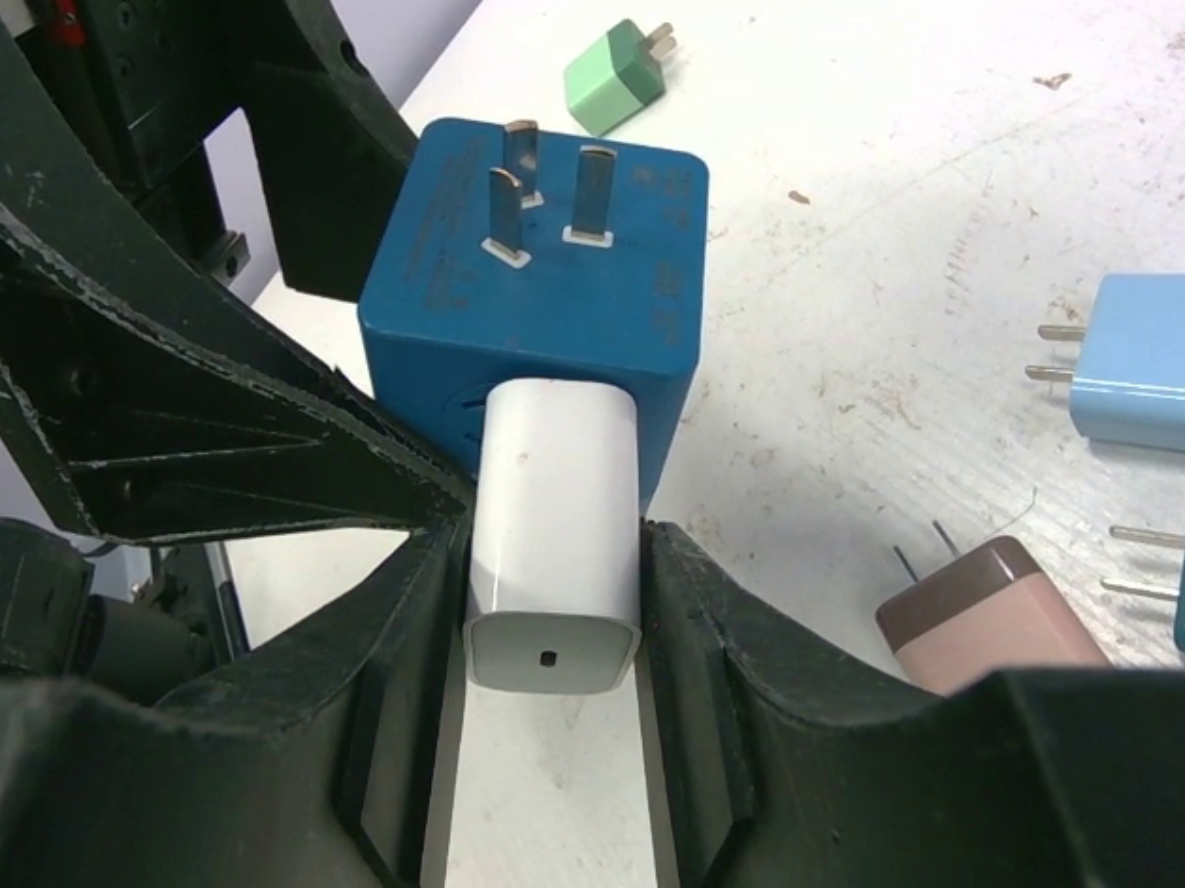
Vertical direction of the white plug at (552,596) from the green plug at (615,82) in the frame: down
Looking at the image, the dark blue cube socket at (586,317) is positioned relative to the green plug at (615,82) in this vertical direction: down.
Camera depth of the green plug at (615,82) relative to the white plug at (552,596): farther.
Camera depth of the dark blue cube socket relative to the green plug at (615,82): closer.
